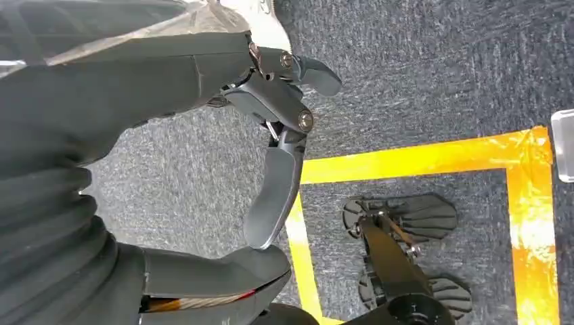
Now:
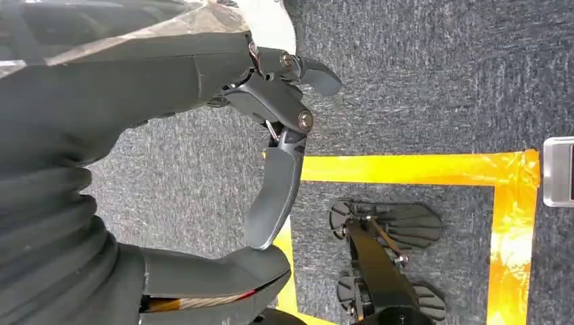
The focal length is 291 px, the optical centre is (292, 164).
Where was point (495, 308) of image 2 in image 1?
[524, 294]
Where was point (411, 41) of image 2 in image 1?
[403, 33]
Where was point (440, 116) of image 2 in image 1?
[441, 104]
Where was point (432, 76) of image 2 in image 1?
[428, 65]
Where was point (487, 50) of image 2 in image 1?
[480, 32]
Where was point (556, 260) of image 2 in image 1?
out of view
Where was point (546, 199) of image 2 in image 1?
[562, 175]
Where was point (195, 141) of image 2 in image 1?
[206, 156]
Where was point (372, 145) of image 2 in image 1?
[377, 140]
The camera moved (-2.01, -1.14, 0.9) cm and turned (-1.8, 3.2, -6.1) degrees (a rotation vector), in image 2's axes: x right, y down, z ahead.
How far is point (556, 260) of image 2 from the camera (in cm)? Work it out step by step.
Same point in image 1: out of view, so can't triangulate
Depth by eye: about 50.9 cm
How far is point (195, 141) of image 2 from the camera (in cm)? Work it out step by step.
Same point in image 1: (206, 156)
Lens distortion: small
Without the rotation = (206, 156) rotated by (1.8, -3.2, 6.1) degrees = (190, 136)
Shift in x = 190 - 195 = -5 px, too small to triangulate
Depth by eye: about 88.8 cm
